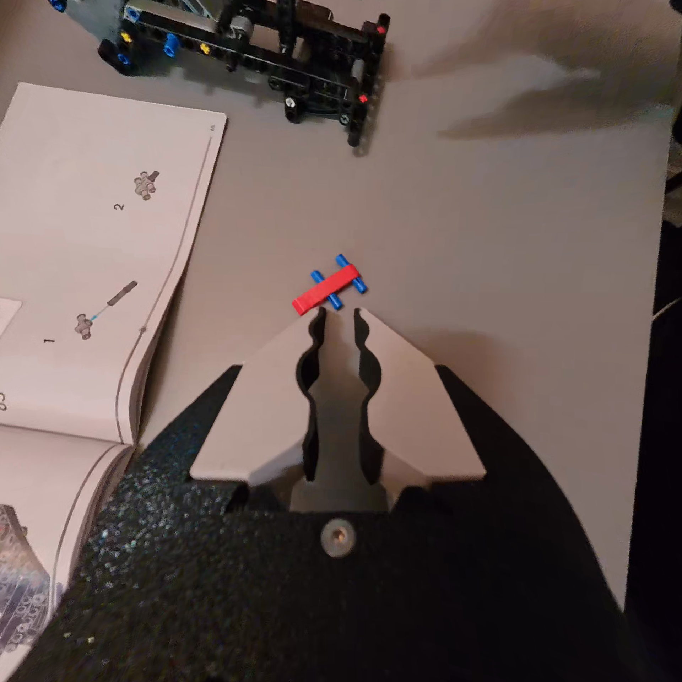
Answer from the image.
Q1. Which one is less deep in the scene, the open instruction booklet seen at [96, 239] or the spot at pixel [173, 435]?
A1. The spot at pixel [173, 435].

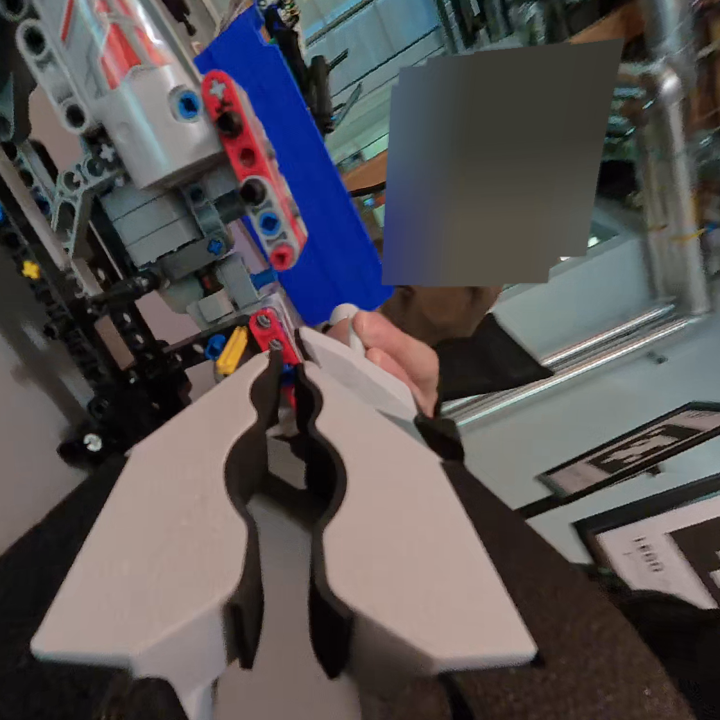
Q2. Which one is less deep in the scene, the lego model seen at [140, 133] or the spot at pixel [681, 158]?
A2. The lego model seen at [140, 133].

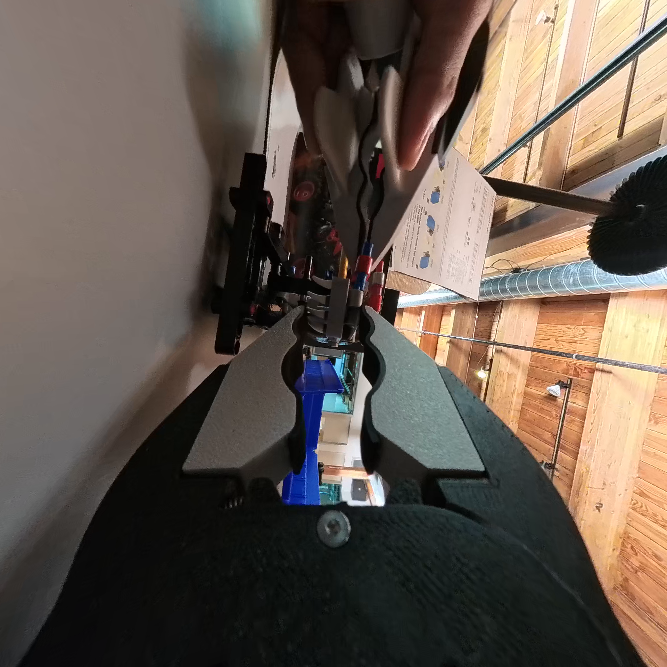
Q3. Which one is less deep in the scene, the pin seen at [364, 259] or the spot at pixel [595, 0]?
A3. The pin seen at [364, 259].

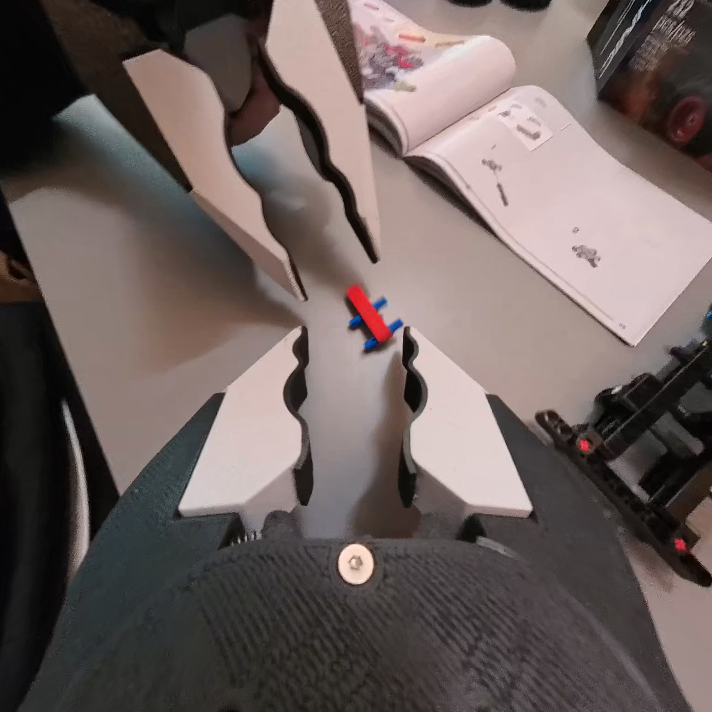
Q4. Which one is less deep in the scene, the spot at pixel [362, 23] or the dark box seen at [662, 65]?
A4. The dark box seen at [662, 65].

